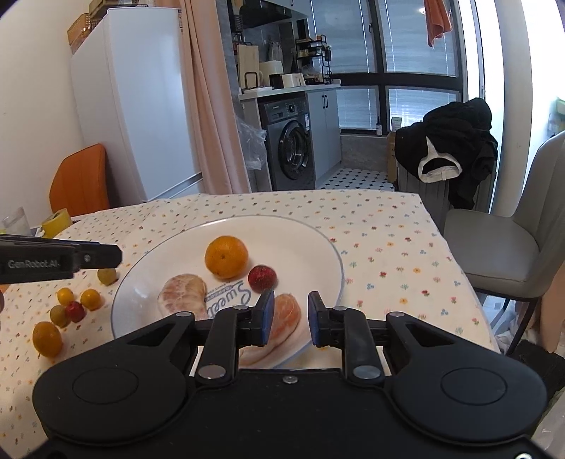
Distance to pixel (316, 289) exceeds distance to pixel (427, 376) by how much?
Just about 16.0 cm.

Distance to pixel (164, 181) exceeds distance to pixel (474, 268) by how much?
Just about 37.8 cm.

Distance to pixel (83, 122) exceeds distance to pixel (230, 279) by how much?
Just about 66.3 cm.

